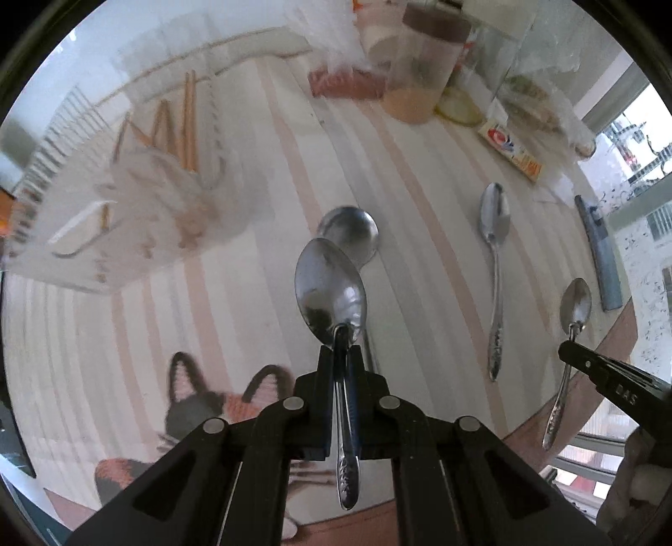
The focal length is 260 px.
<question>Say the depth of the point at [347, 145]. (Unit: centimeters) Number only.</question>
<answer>20.8</answer>
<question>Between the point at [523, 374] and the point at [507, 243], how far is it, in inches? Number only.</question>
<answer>4.8</answer>
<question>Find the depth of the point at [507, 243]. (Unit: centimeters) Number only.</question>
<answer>20.0</answer>
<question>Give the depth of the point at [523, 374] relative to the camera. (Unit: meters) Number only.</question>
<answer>0.177</answer>
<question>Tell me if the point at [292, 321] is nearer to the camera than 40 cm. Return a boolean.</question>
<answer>true</answer>
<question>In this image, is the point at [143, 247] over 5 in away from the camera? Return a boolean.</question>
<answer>true</answer>
